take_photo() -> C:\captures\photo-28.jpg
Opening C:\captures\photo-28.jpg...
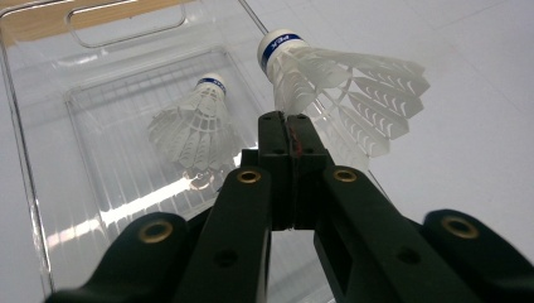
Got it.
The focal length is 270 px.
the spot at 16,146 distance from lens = 0.213 m
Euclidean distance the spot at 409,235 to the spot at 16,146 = 0.275 m
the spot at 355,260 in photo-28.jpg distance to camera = 0.060 m
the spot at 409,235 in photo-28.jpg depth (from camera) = 0.057 m
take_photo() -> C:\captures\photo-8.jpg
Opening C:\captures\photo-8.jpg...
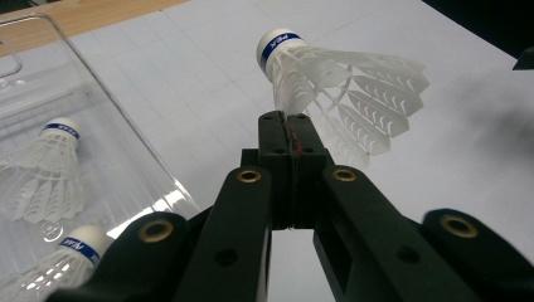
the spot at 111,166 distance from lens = 0.232 m
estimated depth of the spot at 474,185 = 0.288 m
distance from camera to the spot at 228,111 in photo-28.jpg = 0.247 m
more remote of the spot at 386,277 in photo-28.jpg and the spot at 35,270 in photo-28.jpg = the spot at 35,270 in photo-28.jpg
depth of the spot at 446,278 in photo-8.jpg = 0.047 m
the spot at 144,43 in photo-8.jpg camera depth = 0.314 m
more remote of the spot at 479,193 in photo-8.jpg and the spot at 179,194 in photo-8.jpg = the spot at 479,193 in photo-8.jpg
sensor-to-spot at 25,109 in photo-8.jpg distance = 0.246 m
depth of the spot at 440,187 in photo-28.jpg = 0.237 m
